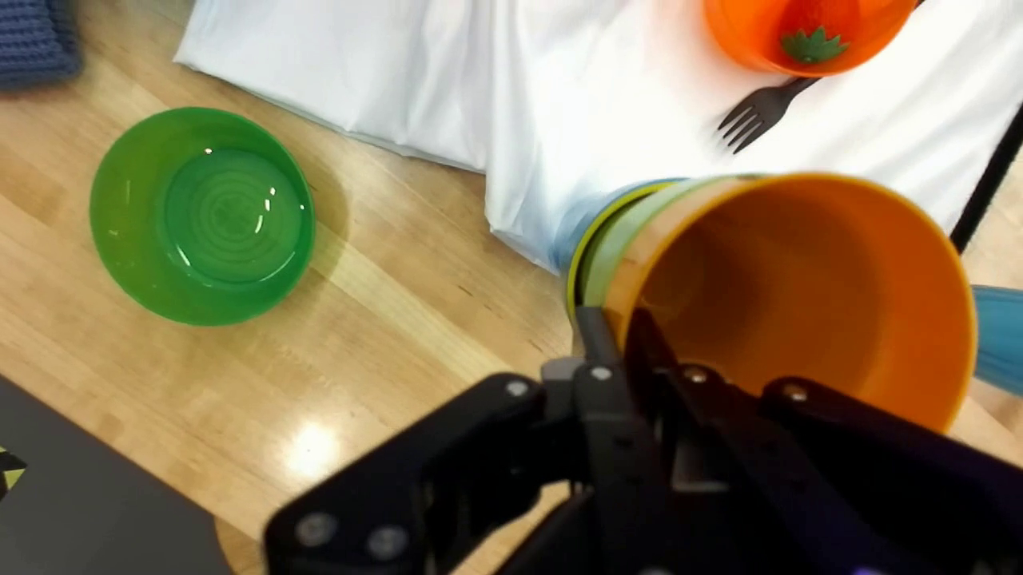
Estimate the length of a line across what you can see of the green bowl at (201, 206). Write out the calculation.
Physical size ~ 12.0 cm
Edges: (190, 323), (214, 110)
Size in pixels = sqrt((214 - 190)**2 + (323 - 110)**2) = 214 px
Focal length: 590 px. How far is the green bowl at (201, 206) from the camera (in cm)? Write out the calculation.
Distance = focal length * physical size / size in pixels = 590 * 12.0 / 214 = 33.1 cm
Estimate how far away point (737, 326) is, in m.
0.235
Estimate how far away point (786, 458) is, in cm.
9.3
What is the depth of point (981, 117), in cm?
38.1
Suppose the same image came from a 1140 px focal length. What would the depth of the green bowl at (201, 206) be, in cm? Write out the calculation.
Distance = focal length * physical size / size in pixels = 1140 * 12.0 / 214 = 63.9 cm
